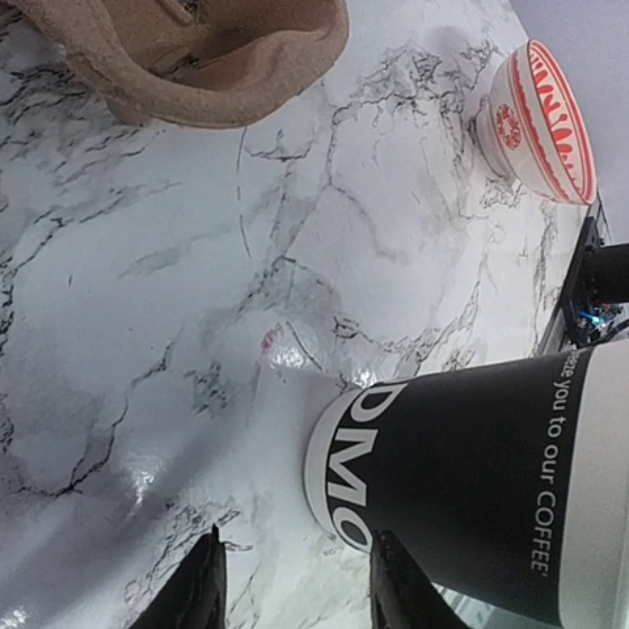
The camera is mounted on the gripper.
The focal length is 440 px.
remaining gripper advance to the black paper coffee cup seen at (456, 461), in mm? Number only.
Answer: 10
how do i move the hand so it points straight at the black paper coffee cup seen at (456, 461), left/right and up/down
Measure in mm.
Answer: right 37 and up 19
